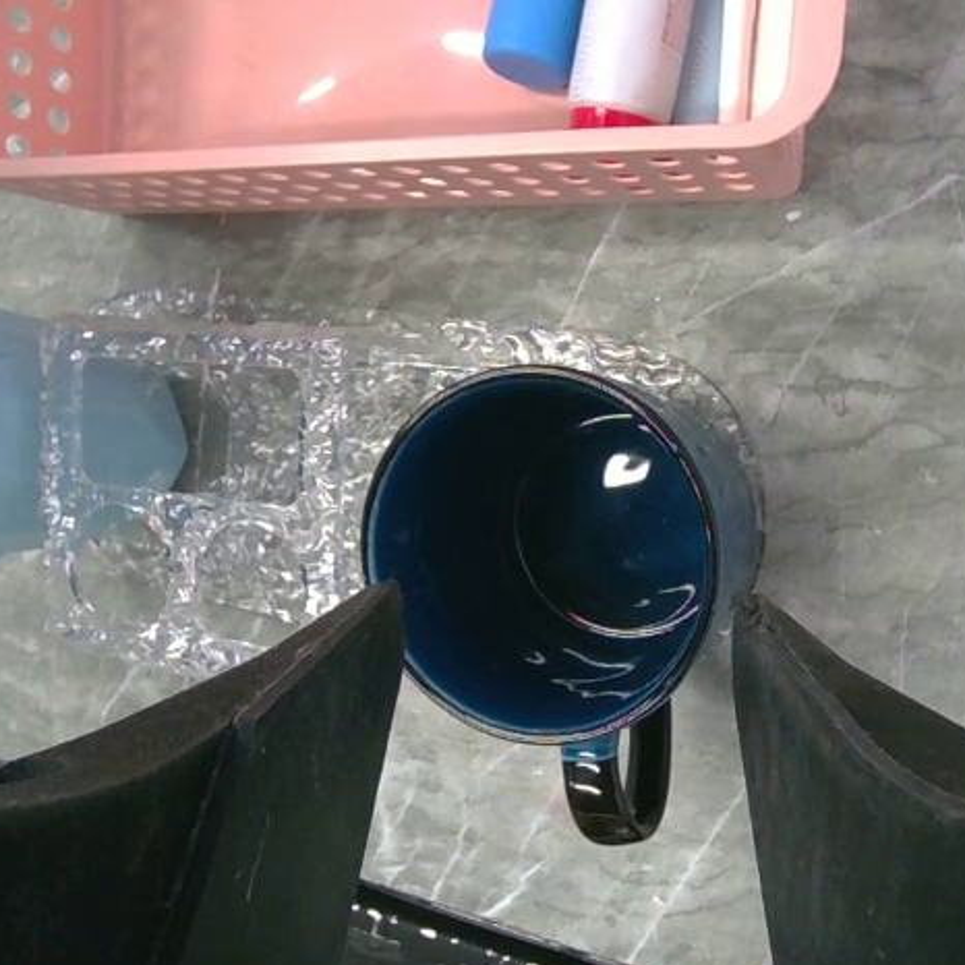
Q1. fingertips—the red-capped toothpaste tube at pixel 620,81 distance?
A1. 17 cm

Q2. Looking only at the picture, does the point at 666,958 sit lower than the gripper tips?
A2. yes

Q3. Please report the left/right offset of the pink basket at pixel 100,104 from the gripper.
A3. left 19 cm

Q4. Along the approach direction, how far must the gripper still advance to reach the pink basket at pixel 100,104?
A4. 25 cm

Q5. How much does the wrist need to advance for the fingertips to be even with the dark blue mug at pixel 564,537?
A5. 9 cm

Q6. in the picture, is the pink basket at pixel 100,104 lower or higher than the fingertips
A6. higher

